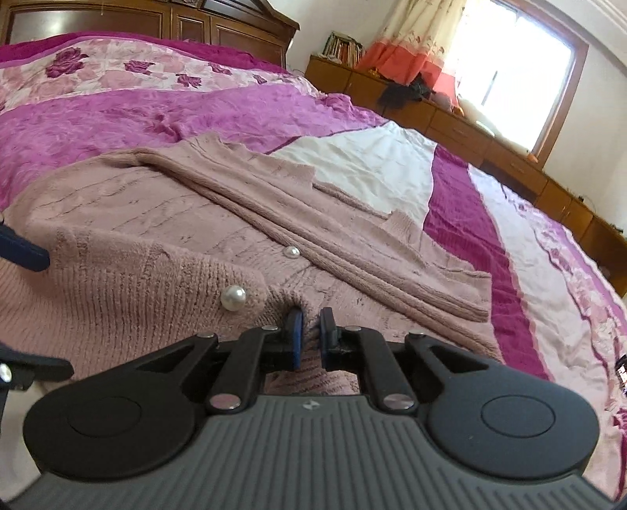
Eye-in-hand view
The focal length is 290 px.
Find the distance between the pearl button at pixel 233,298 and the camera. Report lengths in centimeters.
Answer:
Approximately 13.4 centimeters
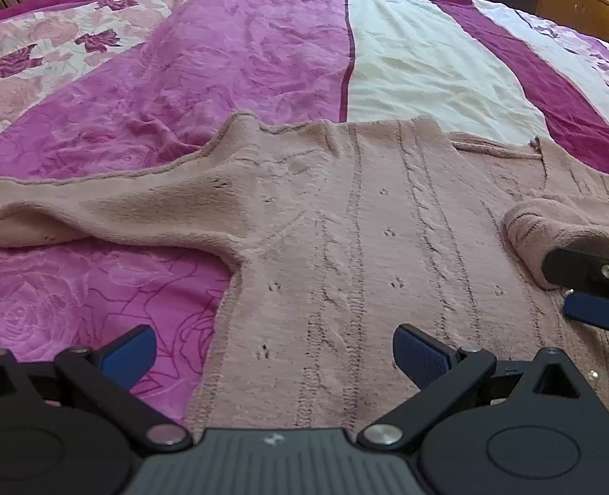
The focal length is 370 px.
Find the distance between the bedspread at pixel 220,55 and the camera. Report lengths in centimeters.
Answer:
Approximately 45.4 centimeters
